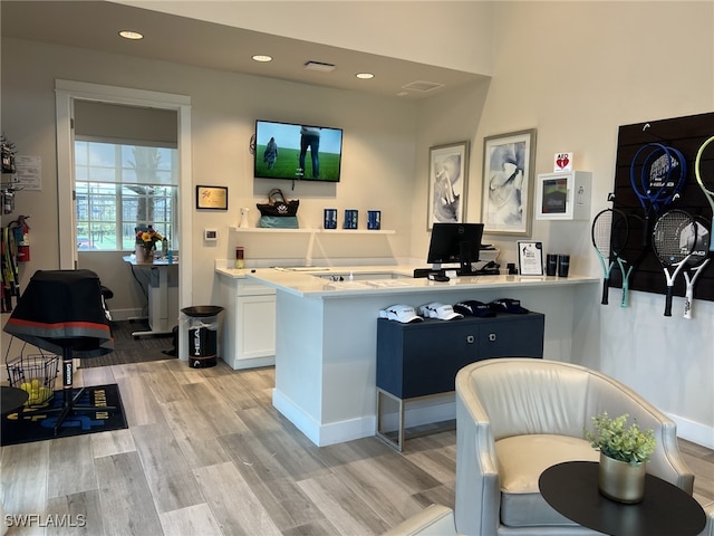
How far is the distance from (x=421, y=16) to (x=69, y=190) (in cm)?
336

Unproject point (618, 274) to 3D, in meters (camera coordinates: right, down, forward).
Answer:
(1.99, 0.05, 4.04)

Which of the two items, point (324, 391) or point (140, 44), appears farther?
point (140, 44)

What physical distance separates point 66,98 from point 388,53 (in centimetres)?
272

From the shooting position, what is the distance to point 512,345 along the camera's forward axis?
363 cm

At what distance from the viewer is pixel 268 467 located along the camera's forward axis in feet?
9.87

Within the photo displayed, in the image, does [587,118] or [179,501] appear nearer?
[179,501]

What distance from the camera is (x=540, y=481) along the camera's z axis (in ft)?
5.84

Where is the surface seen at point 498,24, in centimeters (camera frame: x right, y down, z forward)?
(132, -229, 498)

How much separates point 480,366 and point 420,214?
388 cm

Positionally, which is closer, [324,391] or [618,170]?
[324,391]

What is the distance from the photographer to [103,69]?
458 centimetres

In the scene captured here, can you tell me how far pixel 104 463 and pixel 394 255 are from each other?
3.99 metres

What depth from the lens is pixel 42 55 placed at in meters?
4.35

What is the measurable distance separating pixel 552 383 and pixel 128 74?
4292 millimetres

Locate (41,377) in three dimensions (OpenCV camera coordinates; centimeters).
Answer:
(-263, 92, 444)

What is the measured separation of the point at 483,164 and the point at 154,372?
12.1 ft

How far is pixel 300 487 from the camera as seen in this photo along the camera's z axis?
9.18 feet

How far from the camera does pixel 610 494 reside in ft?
5.43

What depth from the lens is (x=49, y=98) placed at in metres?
4.39

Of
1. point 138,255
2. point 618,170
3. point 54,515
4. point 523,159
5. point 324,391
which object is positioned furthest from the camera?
point 138,255

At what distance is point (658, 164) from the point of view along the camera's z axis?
367cm

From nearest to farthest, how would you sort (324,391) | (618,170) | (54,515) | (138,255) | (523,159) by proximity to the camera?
(54,515) < (324,391) < (618,170) < (523,159) < (138,255)
